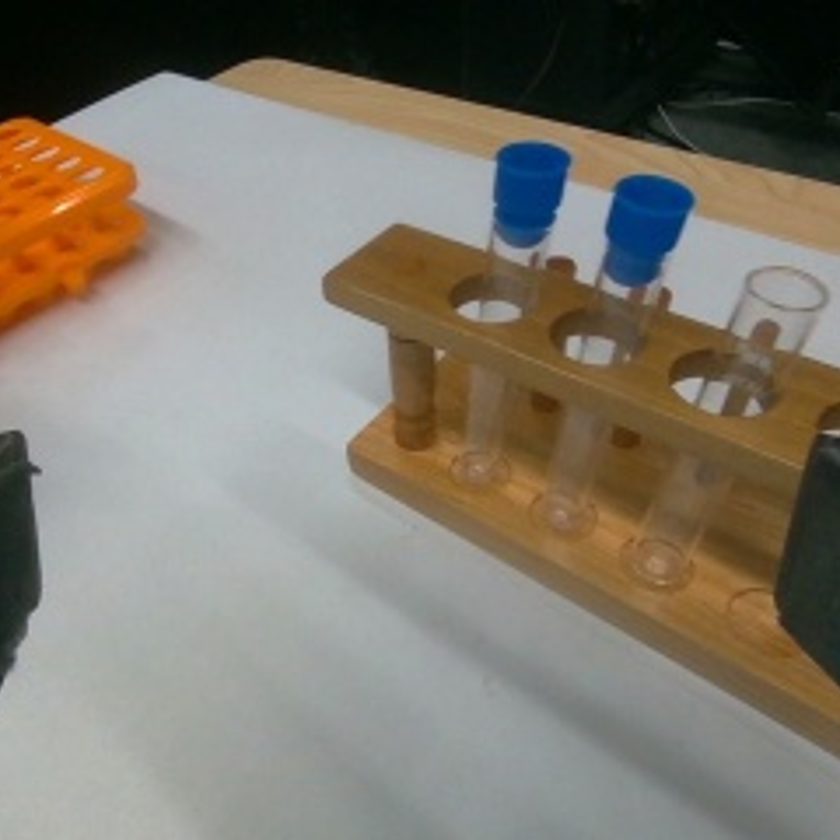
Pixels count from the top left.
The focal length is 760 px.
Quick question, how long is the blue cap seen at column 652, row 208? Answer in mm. My estimate is 23 millimetres.
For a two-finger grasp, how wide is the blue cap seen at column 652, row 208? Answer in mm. It measures about 14 millimetres.
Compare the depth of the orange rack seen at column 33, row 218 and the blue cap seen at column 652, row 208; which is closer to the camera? The blue cap sits closer.
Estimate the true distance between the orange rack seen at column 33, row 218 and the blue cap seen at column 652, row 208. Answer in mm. Around 283 millimetres, point to point.
